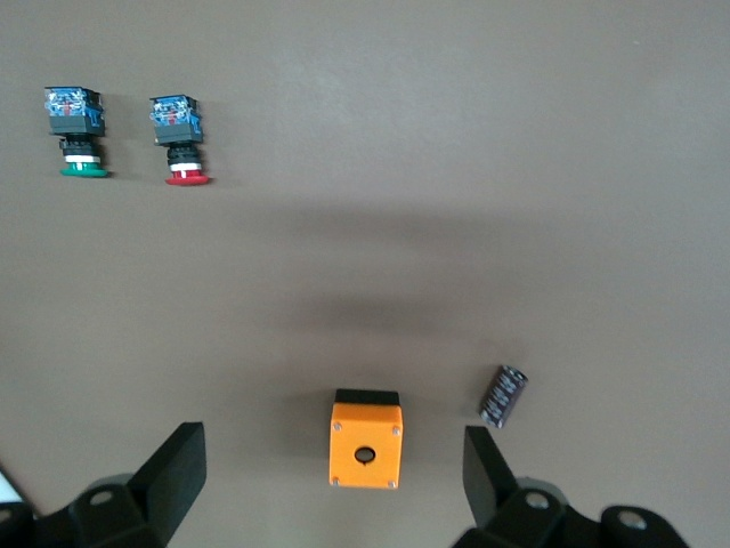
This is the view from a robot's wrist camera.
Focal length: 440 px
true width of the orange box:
2.8 inches
